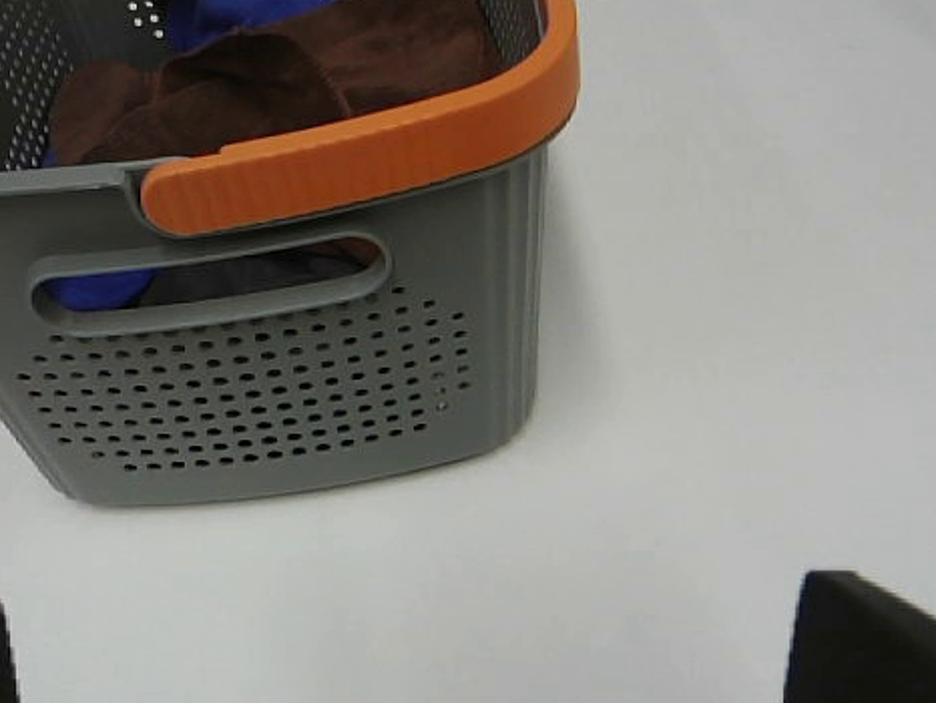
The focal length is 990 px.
Q1. Would the grey perforated basket at (258, 388) remain out ahead of the end effector after it moves 10 cm forward?
A1. Yes

Q2. Would the maroon towel at (288, 67) remain out ahead of the end effector after it moves 70 cm forward?
A2. No

Q3. Estimate how far the grey perforated basket at (258, 388) sits to the left or right of the gripper tips. A rough figure will do. Reply in plain English.
A3. Around 5 cm left.

Q4. Which vertical way does the arm shift, in its camera's picture, to aim straight at the maroon towel at (288, 67)? Reply in plain English.
A4. Up, in its own frame.

Q5. Relative to the gripper, how far over to the left or right is the maroon towel at (288, 67)? A rough figure will do. Reply in plain English.
A5. 5 cm left.

